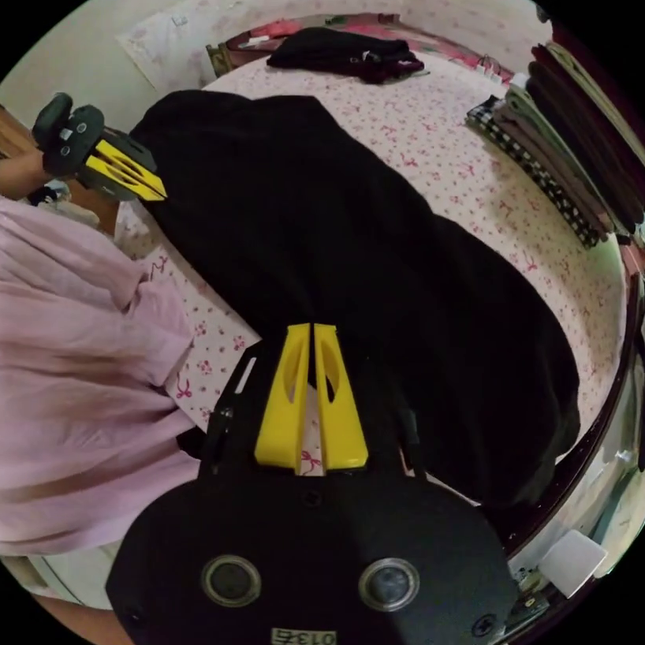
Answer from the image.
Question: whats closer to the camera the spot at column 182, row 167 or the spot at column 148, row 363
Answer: Measured from the camera, the closer of the spot at column 182, row 167 and the spot at column 148, row 363 is the spot at column 148, row 363.

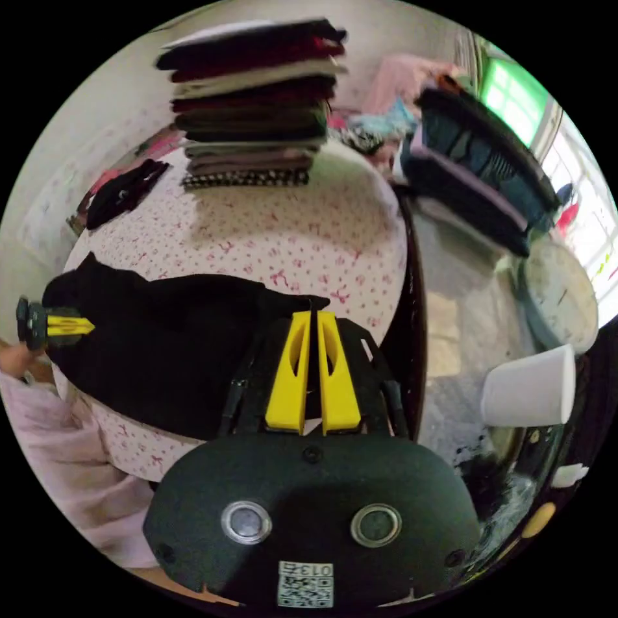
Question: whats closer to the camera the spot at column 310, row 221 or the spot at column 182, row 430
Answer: Measured from the camera, the closer of the spot at column 310, row 221 and the spot at column 182, row 430 is the spot at column 182, row 430.

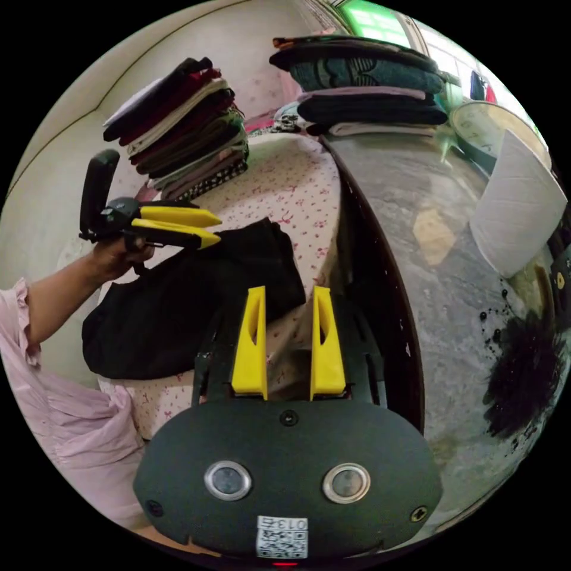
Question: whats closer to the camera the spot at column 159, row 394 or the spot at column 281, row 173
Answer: Measured from the camera, the closer of the spot at column 159, row 394 and the spot at column 281, row 173 is the spot at column 159, row 394.

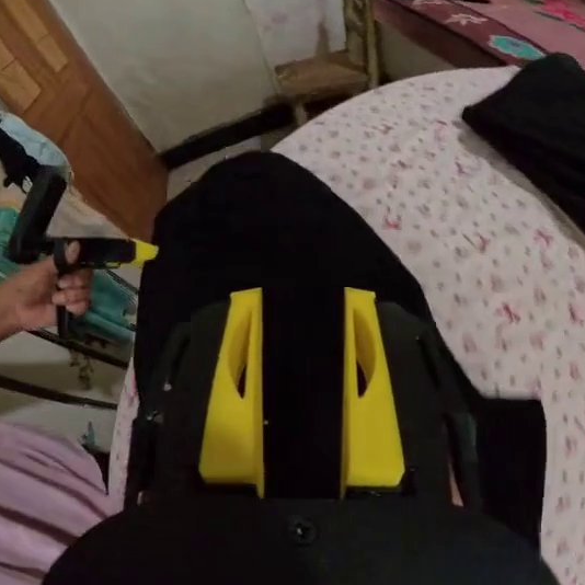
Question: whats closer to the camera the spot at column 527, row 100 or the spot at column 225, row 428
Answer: Measured from the camera, the closer of the spot at column 527, row 100 and the spot at column 225, row 428 is the spot at column 225, row 428.

